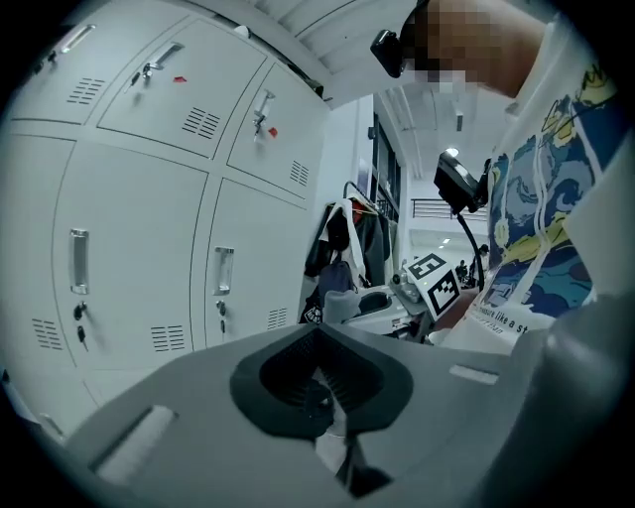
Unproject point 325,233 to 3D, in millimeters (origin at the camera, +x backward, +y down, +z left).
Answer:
(-1054, -129, -57)

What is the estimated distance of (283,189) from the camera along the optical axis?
39.8 centimetres

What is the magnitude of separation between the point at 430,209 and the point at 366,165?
4.28 meters

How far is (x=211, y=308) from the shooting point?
11.26 inches

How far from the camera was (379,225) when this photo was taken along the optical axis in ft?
3.86

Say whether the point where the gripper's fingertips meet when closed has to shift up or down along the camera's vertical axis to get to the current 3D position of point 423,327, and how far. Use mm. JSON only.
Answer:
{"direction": "down", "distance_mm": 60}

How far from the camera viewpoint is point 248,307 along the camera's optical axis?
0.36m

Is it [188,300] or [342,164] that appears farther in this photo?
[342,164]

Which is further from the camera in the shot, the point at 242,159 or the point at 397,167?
the point at 397,167

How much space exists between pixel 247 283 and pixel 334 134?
1560 mm

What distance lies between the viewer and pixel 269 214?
1.232ft

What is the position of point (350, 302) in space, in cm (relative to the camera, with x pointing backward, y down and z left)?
(-20.1, 7.0, -4.6)

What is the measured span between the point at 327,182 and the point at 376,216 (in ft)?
1.67

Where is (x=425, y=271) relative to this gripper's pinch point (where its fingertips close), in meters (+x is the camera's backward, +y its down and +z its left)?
(-0.096, -0.022, -0.161)

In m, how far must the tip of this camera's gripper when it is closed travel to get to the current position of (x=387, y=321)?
0.14

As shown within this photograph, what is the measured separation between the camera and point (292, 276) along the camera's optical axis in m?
0.46

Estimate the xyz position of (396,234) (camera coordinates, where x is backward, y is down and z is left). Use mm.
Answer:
(-1376, -169, -774)

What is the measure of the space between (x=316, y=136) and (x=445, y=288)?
1.908 feet

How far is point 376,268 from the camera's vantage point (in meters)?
1.11

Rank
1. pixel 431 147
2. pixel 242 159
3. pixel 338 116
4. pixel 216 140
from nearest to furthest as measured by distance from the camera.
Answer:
1. pixel 216 140
2. pixel 242 159
3. pixel 338 116
4. pixel 431 147

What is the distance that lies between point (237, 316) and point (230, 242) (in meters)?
0.18

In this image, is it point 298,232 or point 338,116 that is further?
point 338,116

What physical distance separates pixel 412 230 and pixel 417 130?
3321 mm

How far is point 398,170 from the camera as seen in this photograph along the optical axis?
4648 millimetres

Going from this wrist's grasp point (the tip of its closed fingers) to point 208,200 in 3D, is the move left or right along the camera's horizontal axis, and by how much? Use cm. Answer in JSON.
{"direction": "left", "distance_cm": 23.2}

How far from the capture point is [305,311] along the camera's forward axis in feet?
3.21

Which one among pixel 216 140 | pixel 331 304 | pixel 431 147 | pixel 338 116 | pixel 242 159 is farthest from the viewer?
pixel 431 147
